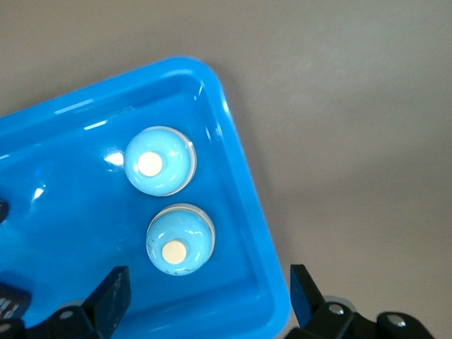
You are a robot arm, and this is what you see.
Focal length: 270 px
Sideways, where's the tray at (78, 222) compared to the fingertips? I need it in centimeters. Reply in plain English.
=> That's 13.7 centimetres left.
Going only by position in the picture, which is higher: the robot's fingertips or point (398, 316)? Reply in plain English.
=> The robot's fingertips are higher in the picture.
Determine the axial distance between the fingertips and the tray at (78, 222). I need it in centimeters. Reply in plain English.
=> That'd be 10.7 centimetres.
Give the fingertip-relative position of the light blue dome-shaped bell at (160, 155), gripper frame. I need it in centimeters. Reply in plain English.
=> Looks like 4.3 centimetres left, 6.4 centimetres up and 6.8 centimetres forward.
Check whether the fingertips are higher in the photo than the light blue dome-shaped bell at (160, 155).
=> No.
